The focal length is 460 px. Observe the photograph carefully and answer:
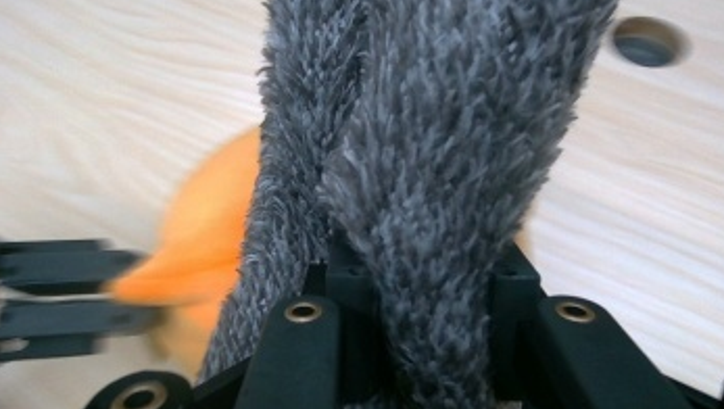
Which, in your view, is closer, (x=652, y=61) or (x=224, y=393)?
(x=224, y=393)

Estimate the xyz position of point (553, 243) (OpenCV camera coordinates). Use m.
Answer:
(0.103, 0.021, 0.239)

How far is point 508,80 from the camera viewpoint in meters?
0.067

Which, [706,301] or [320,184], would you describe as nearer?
[320,184]

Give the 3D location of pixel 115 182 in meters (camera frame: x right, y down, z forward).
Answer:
(-0.153, -0.014, 0.286)

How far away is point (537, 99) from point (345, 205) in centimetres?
3.5

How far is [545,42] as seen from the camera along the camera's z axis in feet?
0.215

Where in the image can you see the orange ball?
(207,243)

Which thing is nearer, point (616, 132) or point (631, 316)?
point (631, 316)

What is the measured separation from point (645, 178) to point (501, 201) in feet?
0.748

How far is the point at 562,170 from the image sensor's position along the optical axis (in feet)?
0.855

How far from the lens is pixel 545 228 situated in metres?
0.244

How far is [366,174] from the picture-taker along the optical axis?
75mm

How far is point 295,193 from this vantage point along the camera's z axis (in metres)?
0.088

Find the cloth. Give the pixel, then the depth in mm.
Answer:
(432, 117), 69 mm

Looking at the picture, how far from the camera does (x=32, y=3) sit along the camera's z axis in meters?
0.385

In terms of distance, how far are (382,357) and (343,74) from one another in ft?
0.169

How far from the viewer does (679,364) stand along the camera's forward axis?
0.204 meters

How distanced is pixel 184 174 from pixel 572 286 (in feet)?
0.763
